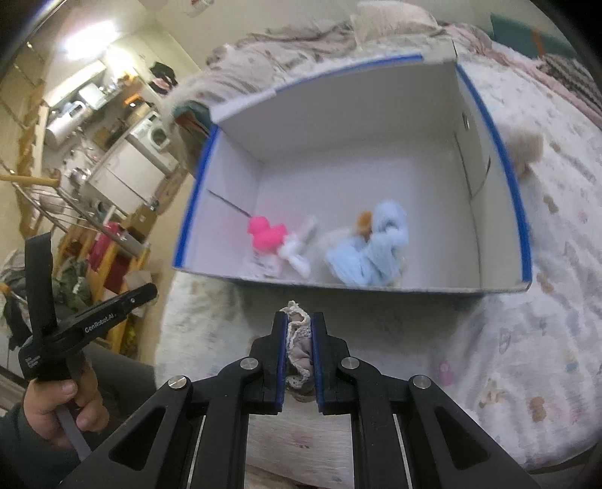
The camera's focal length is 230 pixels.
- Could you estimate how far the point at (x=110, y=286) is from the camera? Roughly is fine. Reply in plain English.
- Roughly 1278 millimetres from the viewpoint.
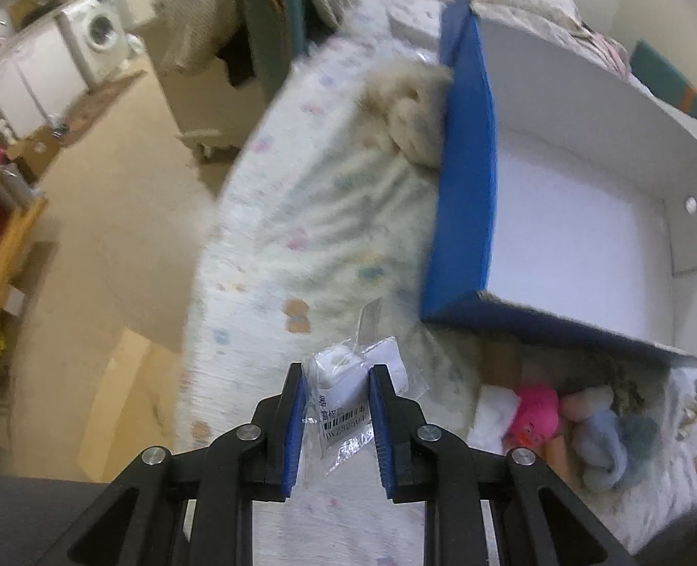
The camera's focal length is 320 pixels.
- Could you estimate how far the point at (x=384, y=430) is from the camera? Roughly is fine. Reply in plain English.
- Roughly 83 millimetres from the viewpoint.
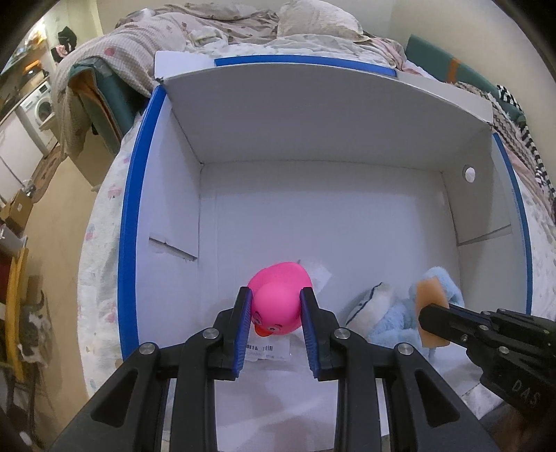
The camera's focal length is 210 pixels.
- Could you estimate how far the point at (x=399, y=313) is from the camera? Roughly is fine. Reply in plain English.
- Roughly 156 millimetres from the viewpoint.
